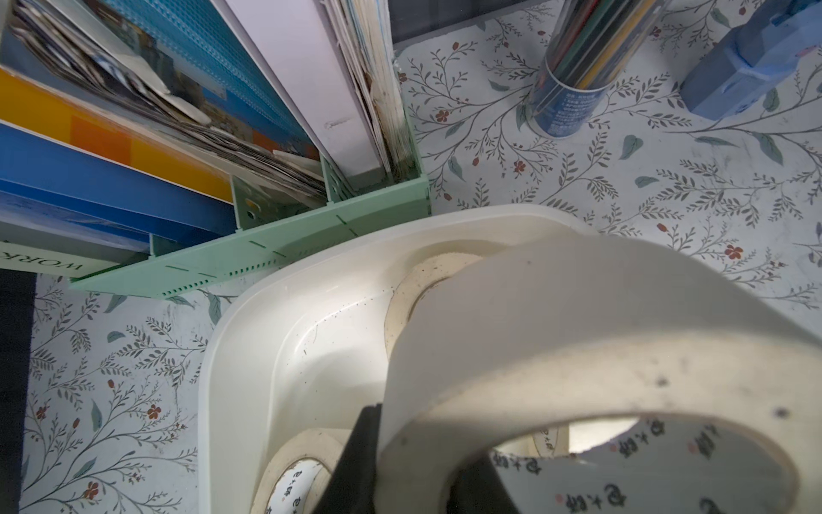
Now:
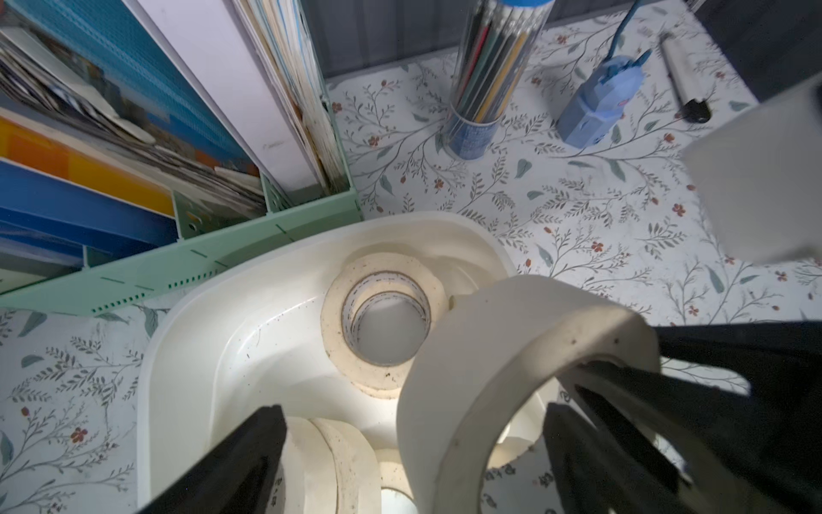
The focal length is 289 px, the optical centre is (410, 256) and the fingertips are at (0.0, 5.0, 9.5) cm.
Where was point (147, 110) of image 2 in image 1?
[203, 85]
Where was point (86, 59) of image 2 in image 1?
[137, 26]
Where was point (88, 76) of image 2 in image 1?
[139, 46]
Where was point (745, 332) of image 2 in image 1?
out of view
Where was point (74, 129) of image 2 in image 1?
[124, 109]
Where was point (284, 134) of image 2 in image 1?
[348, 110]
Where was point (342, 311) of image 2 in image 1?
[408, 320]
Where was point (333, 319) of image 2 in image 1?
[398, 329]
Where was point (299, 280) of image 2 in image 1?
[361, 275]
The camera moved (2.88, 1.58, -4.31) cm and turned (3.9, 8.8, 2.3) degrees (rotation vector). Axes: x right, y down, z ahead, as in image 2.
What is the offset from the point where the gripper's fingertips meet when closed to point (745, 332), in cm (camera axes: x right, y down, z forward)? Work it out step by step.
Same point in image 1: out of view, so can't triangulate
Depth by eye ≈ 10.5 cm
Right of the camera ≈ 12.2 cm
Down from the camera ≈ 2.6 cm
From the fingertips = (right, down, depth) − fingertips = (12.2, 2.6, 10.5) − (0.0, 5.0, 9.5) = (12.2, -2.4, 1.0) cm
If I closed now, would that point be between the fingertips? no
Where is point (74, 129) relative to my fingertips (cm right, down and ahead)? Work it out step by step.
Same point in image 1: (124, 109)
Lens distortion: small
Without the rotation = (124, 109) rotated by (-3.9, -8.8, -2.3) degrees = (26, 122)
Disparity in x = 26 − 74 = -48 px
Pixels from centre = 26 − 410 = -384 px
Depth = (focal length × move right − pixels from centre × move ahead) ÷ disparity = (289 × 2.88 − (-384) × (-4.31)) ÷ (-48) = (832.32 − 1655.04) ÷ (-48) = -822.72 ÷ (-48) = 17.1 cm
Right of the camera ≈ -20.0 cm
Down from the camera ≈ -7.1 cm
From the fingertips = (right, down, depth) − fingertips = (-20.0, -7.1, 17.1) − (0.0, 5.0, 9.5) = (-20.0, -12.1, 7.6) cm
If I closed now, would that point be between the fingertips? no
